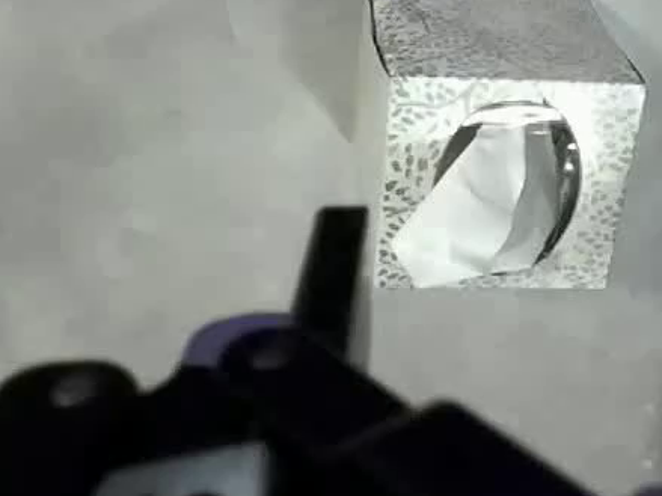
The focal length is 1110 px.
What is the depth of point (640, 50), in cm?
62.1
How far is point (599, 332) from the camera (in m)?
0.717
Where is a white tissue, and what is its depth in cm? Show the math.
Pixel: (474, 234)
Edges: (437, 285), (548, 140)
Span in pixels = sqrt((548 - 437)^2 + (285 - 140)^2) = 183 px
Physical span: about 8.0 cm
Depth = focal length * physical span / span in pixels = 1110 * 8.0 / 183 = 48.5 cm
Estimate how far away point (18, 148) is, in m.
0.593
